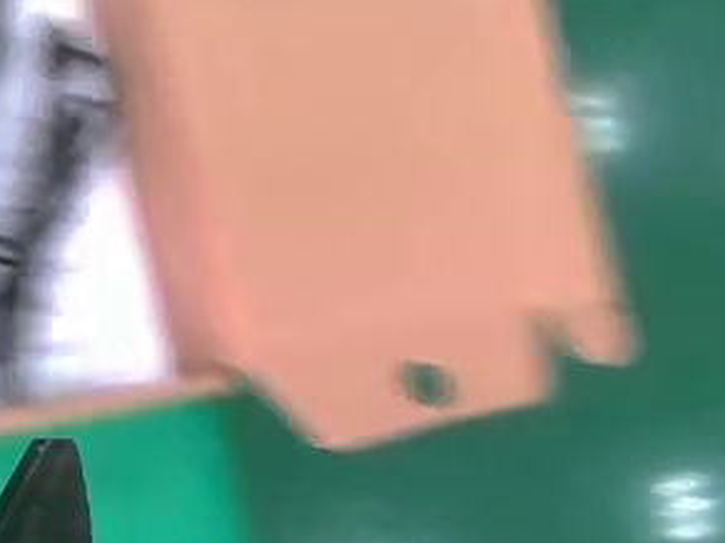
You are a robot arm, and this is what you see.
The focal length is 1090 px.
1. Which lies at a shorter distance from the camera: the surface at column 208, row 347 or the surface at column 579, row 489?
the surface at column 208, row 347
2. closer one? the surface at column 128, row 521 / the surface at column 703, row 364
the surface at column 128, row 521
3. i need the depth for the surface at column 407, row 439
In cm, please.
55.3 cm
